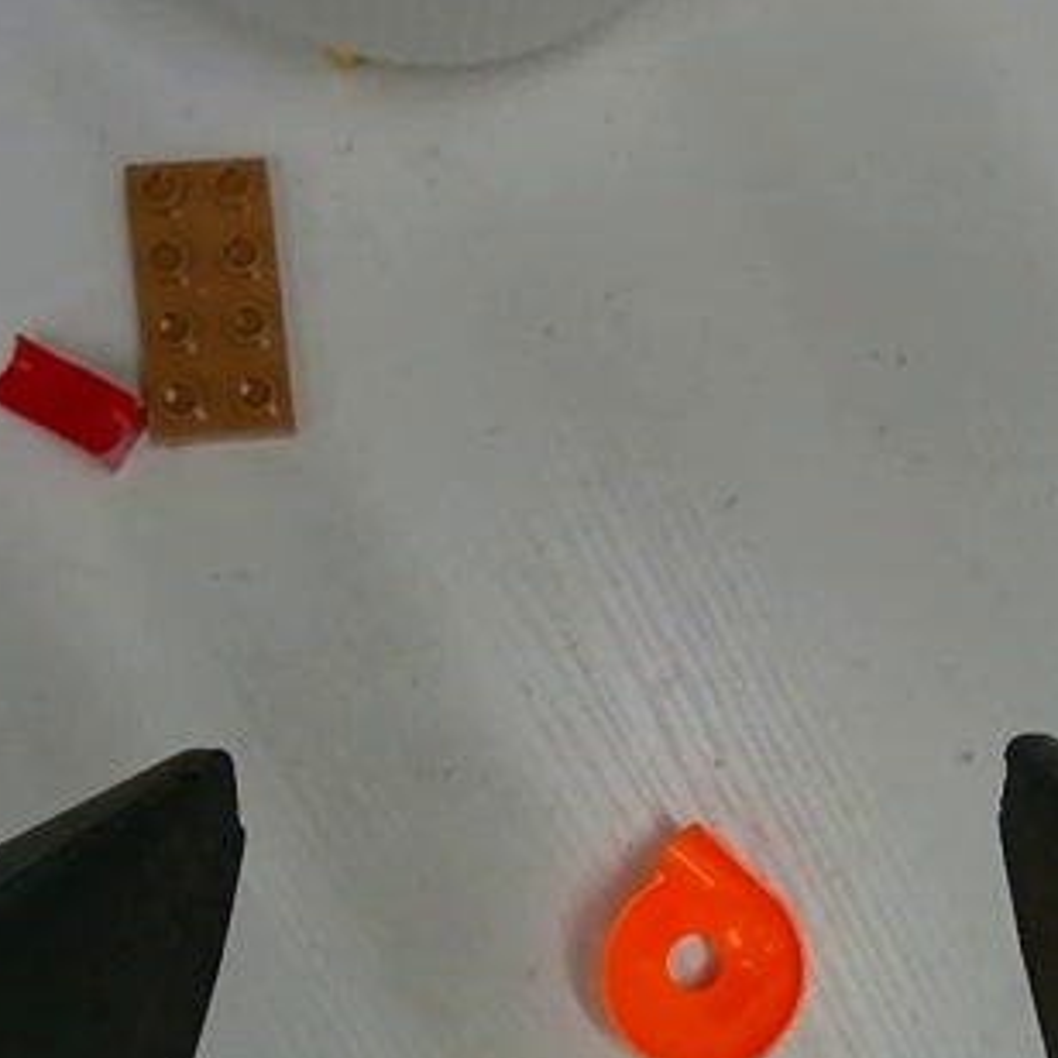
Q: Would the orange round lego at (702, 949) be cut away before the middle if you cropped the photo bit by bit from its left side?
A: No.
Q: After turning this image 90 degrees to the left, is the brown studded plate at (204, 228) in the top or bottom half?
A: Bottom.
Q: In a 1x2 grid whose cells are indexed by decreasing x, which cell contains the orange round lego at (702, 949), column 1 or column 0?
A: Column 0.
